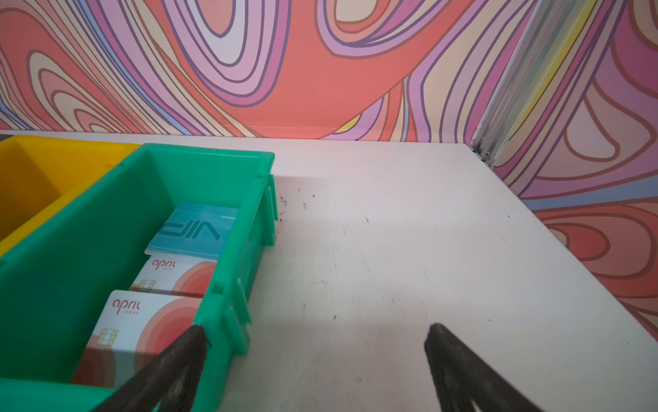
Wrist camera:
### Distance from camera to the light blue VIP card at (194, 230): does it exceed 390 mm?
nope

### What's the distance from my viewpoint to the white table at (391, 249)? Answer in mm. Tell me briefly.
Maybe 232 mm.

### Which would the camera see as farther away: pixel (87, 245) or the green bin at (199, 153)? Tell me briefly.
The green bin at (199, 153) is the farther one.

